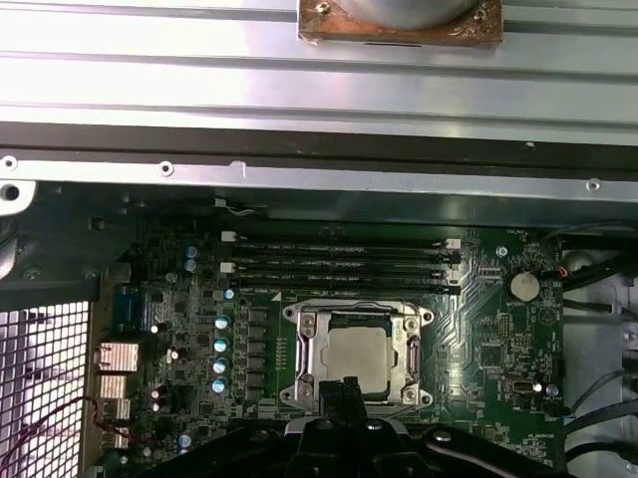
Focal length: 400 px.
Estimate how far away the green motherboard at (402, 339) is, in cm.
26.9
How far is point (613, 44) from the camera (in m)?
0.306
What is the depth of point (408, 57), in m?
0.306
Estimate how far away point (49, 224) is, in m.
0.154
